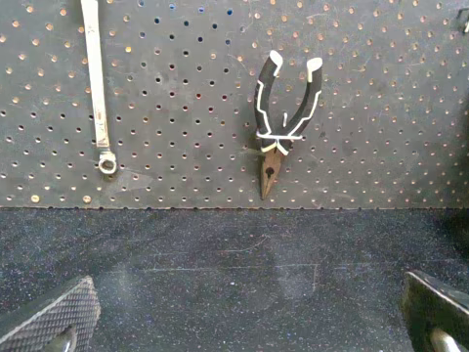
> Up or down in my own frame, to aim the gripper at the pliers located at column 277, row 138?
In the gripper frame, the vertical direction toward the pliers located at column 277, row 138 is down.
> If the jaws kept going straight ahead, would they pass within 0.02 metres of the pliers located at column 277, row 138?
No.
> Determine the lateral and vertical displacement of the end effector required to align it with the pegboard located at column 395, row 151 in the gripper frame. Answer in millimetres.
Move the gripper 165 millimetres right and 67 millimetres down.
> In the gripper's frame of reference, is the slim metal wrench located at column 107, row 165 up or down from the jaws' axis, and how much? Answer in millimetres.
Move 64 millimetres down.
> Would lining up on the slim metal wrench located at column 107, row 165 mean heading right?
No.
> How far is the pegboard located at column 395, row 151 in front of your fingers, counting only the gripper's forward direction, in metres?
The pegboard located at column 395, row 151: 0.291 metres.
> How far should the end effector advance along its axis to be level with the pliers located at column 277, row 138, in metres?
Around 0.223 metres forward.
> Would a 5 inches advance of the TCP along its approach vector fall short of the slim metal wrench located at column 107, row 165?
Yes.
